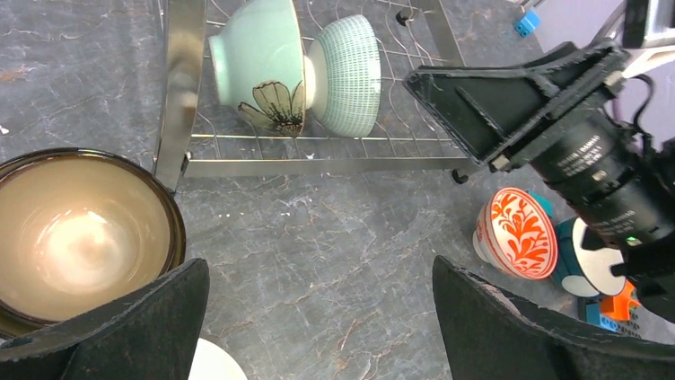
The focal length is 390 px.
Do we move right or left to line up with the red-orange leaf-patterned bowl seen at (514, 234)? right
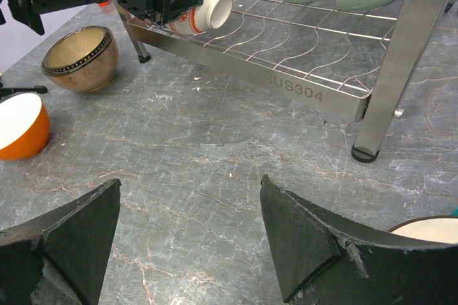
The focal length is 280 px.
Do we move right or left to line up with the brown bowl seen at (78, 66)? left
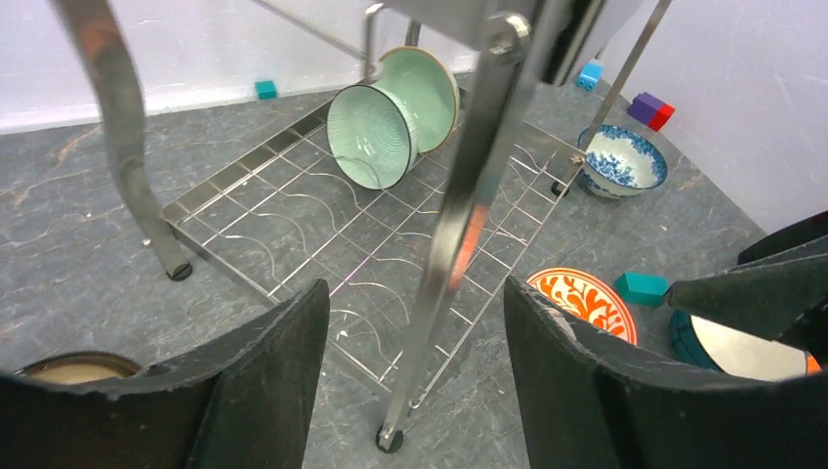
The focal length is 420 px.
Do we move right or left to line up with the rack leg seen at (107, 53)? left
